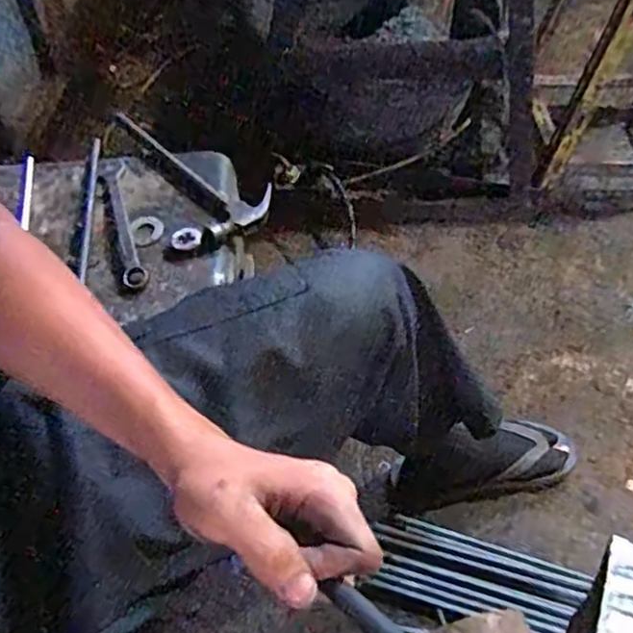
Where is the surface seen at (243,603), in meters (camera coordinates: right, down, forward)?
(-0.097, 0.385, 0.843)

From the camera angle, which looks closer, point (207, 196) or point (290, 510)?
point (290, 510)

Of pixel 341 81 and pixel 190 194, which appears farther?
pixel 341 81

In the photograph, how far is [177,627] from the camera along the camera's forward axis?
815 mm

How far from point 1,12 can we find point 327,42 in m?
0.795

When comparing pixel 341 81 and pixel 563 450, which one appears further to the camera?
pixel 341 81

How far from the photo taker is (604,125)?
1538mm

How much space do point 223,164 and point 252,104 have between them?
1177 mm

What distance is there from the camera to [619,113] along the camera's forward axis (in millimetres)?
1538

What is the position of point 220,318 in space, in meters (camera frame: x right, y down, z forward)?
(-0.077, 0.003, 0.523)

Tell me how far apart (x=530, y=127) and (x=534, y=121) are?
1.91 inches

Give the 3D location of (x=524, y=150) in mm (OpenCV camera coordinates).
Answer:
(414, -327, 1353)

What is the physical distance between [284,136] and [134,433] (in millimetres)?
1644

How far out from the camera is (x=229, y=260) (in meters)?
0.742

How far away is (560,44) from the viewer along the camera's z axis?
1.816m

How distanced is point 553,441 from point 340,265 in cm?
56.1

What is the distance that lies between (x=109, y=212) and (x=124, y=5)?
1331 mm

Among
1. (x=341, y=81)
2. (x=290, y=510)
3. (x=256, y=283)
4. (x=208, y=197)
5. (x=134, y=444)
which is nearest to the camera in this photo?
(x=290, y=510)

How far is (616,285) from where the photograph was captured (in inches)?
47.85

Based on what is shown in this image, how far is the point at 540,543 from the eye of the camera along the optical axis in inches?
35.66

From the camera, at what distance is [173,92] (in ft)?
6.248

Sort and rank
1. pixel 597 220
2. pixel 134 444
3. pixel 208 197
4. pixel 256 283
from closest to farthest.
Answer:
pixel 134 444 < pixel 256 283 < pixel 208 197 < pixel 597 220

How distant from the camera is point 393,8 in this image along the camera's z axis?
1560mm
